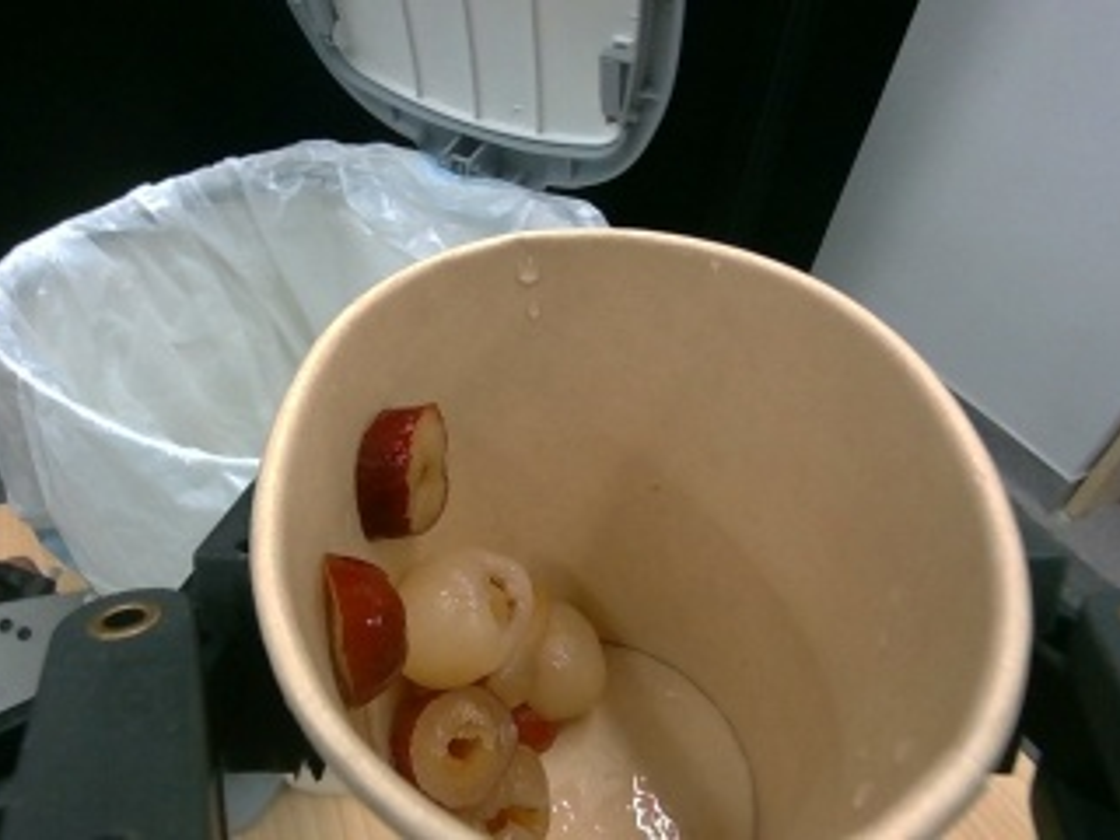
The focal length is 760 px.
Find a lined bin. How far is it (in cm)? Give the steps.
Pixel: (120, 351)
Endpoints: (8, 490), (410, 151)
Apparent span = √((410 − 8)² + (490 − 151)²) = 526 px
Actual span ≈ 22.8 cm
Depth = focal length × actual span ÷ apparent span = 760 × 22.8 ÷ 526 = 32.9 cm
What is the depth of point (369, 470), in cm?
9.3
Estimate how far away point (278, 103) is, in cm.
132.7
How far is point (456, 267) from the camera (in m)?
0.100
